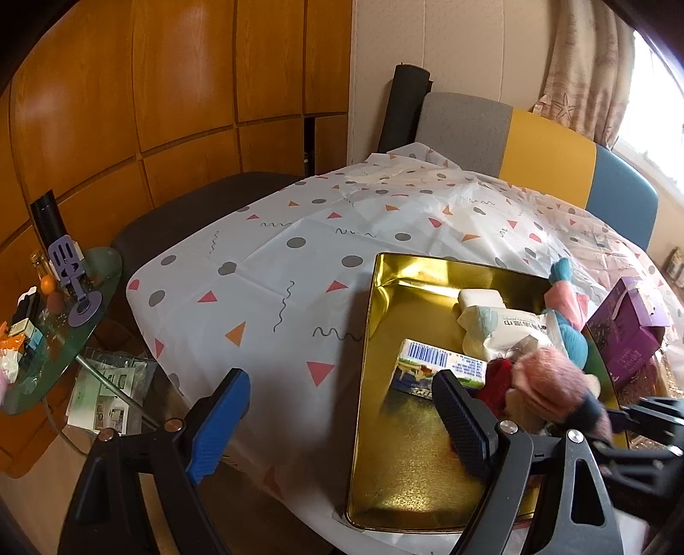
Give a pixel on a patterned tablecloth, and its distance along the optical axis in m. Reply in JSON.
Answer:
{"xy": [277, 257], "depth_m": 0.388}

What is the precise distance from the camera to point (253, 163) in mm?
923

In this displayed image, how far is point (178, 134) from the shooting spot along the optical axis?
1.941 feet

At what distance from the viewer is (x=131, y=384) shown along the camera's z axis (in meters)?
0.489

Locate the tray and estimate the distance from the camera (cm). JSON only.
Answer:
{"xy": [406, 461], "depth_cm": 17.7}

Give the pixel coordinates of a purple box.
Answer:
(624, 337)

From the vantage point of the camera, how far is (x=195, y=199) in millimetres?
615

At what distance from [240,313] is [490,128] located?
1.066m

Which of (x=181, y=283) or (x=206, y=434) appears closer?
(x=206, y=434)

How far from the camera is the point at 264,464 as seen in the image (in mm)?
179

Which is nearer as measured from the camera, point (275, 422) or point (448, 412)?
point (448, 412)

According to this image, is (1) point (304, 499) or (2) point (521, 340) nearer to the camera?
(1) point (304, 499)

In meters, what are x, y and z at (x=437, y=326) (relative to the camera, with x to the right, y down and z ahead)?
(0.113, 0.032, 0.286)

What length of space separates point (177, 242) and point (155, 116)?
0.490 meters

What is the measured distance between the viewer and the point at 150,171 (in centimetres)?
57.2

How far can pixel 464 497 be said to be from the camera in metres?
0.147

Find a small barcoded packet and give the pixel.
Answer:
(439, 364)

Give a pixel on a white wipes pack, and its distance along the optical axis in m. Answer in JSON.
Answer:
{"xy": [499, 328], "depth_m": 0.201}

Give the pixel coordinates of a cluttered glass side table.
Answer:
[56,337]

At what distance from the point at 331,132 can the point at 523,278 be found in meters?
1.280

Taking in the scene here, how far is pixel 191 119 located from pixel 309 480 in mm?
957

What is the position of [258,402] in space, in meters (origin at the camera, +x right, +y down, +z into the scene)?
(-0.074, 0.095, 0.216)

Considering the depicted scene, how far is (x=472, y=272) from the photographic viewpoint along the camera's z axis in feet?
0.993
